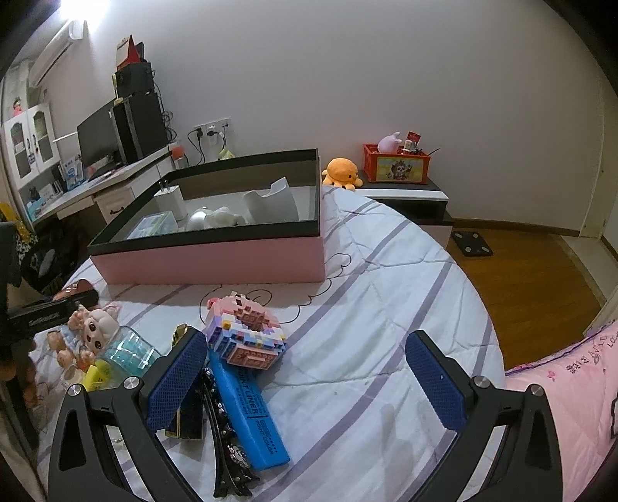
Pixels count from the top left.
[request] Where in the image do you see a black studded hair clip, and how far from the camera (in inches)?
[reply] (228, 448), 4 inches
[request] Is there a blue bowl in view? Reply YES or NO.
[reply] NO.
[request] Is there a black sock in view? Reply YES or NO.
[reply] NO.
